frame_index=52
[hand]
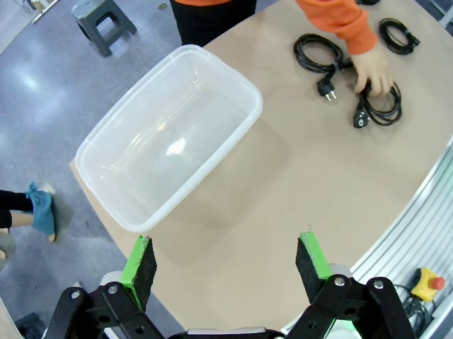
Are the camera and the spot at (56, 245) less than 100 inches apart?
yes
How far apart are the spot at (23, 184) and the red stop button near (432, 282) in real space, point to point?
It comes to 93.5 inches.
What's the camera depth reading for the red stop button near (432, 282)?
It's 19.2 inches away.
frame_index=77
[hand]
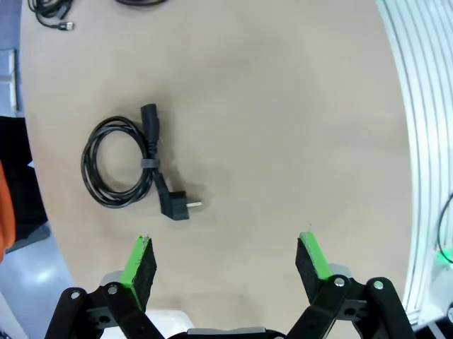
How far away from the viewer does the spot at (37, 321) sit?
Approximately 72.5 inches.
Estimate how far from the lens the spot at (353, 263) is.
I'd estimate 12.6 inches.
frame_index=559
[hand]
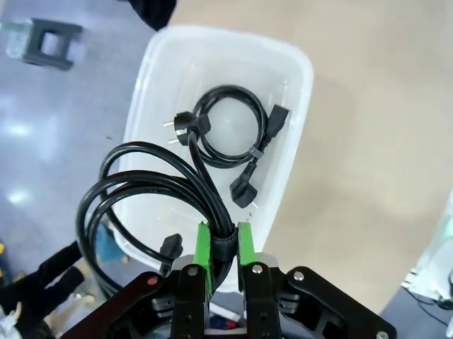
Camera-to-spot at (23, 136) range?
Somewhere near 64.6 inches.
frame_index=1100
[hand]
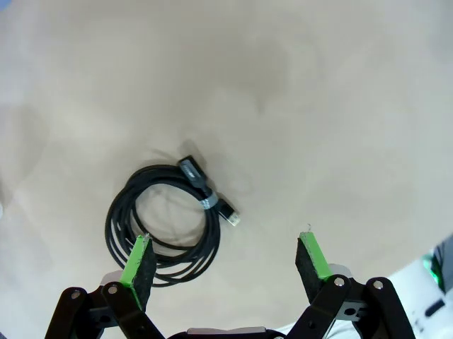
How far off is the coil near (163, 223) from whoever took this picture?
11.3 inches from the camera.
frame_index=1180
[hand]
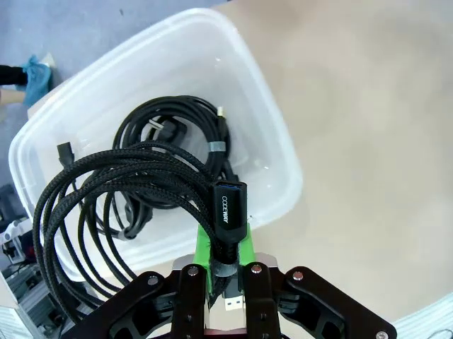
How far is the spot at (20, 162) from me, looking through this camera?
The depth is 10.7 inches.
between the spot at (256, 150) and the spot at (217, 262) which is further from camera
The spot at (256, 150) is the more distant one.
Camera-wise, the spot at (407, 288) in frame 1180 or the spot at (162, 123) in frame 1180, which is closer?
It's the spot at (162, 123) in frame 1180.
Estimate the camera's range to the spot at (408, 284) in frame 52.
That's 22.2 inches.
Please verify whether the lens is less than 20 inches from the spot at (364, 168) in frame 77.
yes
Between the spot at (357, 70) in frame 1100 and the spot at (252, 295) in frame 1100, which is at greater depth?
That would be the spot at (252, 295) in frame 1100.
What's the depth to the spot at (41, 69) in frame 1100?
8.5 inches from the camera.
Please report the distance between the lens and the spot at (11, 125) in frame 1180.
It's about 53.2 inches away.
